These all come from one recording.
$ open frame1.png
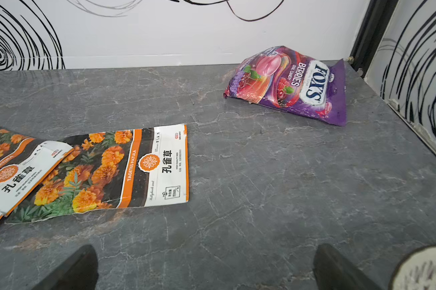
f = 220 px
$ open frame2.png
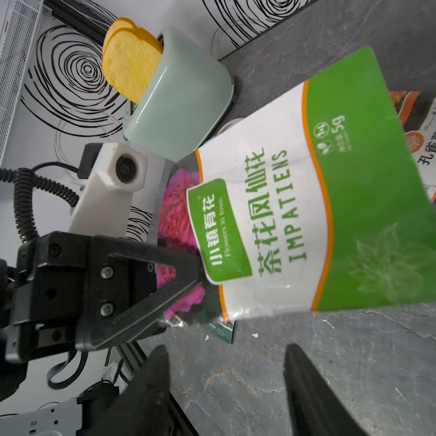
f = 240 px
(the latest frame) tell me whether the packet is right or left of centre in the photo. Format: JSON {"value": "right"}
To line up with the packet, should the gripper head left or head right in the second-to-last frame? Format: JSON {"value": "right"}
